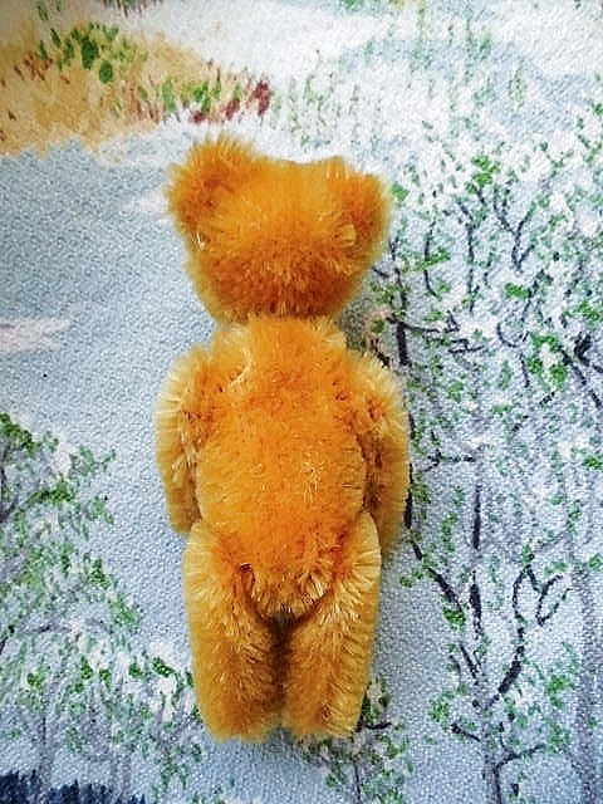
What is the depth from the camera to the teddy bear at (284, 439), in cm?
9.8
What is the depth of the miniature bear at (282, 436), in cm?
9.8
